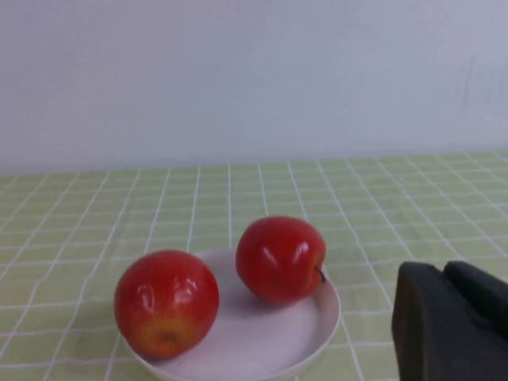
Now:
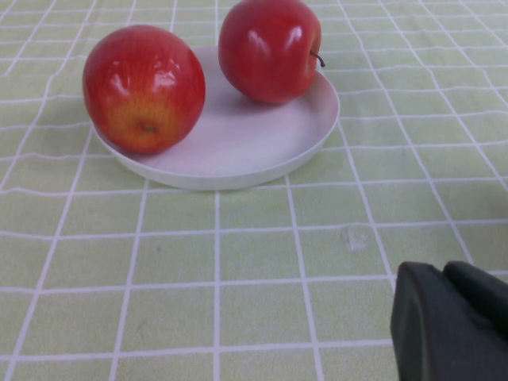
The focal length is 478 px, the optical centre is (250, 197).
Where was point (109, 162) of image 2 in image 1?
[134, 366]
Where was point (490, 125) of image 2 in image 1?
hidden
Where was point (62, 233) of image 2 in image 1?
out of view
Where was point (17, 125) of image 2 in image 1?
[53, 330]
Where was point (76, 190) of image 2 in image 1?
out of view
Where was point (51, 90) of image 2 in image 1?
[84, 293]
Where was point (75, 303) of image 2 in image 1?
out of view
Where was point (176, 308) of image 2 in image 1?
out of view
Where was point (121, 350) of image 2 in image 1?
out of view
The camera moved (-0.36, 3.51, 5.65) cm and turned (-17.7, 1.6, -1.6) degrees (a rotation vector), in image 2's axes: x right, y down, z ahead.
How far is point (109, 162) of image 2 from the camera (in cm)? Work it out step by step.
Same point in image 1: (134, 366)
Lens distortion: small
Corrected for the turn = (134, 366) rotated by (17.7, -1.6, 1.6) degrees = (124, 209)
Parallax in y = 209 − 162 = 47 px
Pixels from centre = 209 − 197 = 12 px
Depth = (focal length × move down − pixels from centre × move ahead) ÷ parallax = (478 × 3.51 − 12 × 5.65) ÷ 47 = (1677.78 − 67.8) ÷ 47 = 1609.98 ÷ 47 = 34.3 cm
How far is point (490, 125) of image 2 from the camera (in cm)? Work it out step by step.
Same point in image 1: hidden, so can't triangulate
Depth ≈ 38.0 cm
